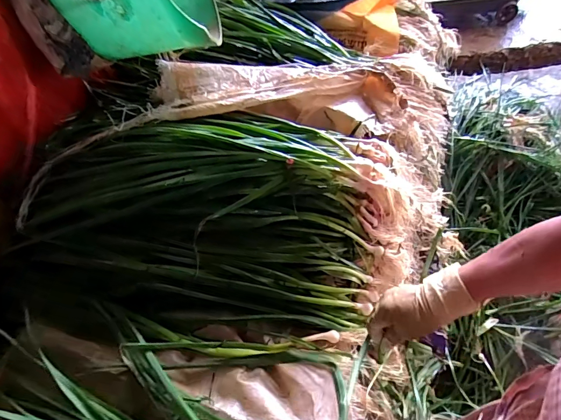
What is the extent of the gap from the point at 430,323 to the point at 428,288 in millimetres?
42

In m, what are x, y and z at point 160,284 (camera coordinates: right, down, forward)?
(-0.170, 0.107, 0.562)

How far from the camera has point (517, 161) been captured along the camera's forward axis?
4.059ft

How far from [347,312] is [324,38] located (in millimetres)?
584

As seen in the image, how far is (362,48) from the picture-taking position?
95.7cm

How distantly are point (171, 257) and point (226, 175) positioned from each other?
0.14m

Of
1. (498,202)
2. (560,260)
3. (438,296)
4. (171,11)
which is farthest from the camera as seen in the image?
(498,202)

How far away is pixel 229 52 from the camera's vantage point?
2.545 feet

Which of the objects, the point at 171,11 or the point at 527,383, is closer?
the point at 527,383

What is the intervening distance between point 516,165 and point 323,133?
0.95m

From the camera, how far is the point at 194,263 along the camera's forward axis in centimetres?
56.7

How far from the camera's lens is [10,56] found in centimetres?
57.3

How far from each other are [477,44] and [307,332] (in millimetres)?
2121

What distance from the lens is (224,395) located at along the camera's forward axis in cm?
49.4

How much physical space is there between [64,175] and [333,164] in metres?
0.43

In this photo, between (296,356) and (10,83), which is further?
(10,83)

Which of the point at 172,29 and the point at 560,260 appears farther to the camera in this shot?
the point at 172,29

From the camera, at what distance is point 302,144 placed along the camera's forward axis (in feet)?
1.98

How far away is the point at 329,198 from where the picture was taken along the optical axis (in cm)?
58.2

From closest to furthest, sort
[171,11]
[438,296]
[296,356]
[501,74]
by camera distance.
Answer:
1. [438,296]
2. [296,356]
3. [171,11]
4. [501,74]

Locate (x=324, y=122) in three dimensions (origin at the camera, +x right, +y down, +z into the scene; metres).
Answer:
(0.080, -0.157, 0.679)

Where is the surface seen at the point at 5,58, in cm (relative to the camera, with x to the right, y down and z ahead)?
(-38.5, -21.4, 57.0)

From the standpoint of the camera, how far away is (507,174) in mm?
1238
